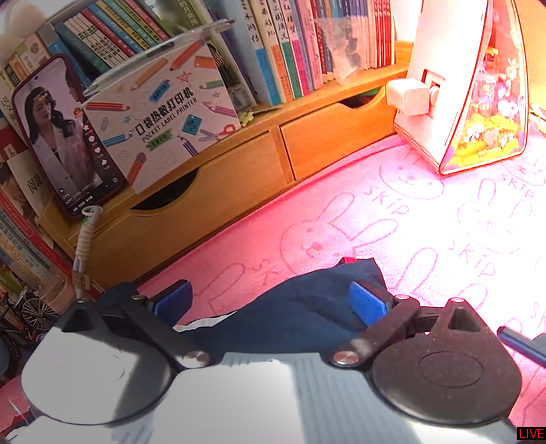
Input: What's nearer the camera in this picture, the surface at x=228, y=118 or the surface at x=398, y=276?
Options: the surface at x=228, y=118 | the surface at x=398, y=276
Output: the surface at x=398, y=276
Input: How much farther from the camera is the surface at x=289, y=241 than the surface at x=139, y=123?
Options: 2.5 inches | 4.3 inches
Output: 2.5 inches
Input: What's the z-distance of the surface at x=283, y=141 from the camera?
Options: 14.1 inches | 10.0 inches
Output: 10.0 inches
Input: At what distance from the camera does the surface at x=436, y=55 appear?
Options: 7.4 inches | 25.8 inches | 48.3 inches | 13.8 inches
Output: 7.4 inches
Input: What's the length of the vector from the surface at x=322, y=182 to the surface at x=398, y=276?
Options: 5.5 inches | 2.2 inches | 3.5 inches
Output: 5.5 inches
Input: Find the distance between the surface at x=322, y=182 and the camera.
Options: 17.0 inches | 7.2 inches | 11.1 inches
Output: 11.1 inches
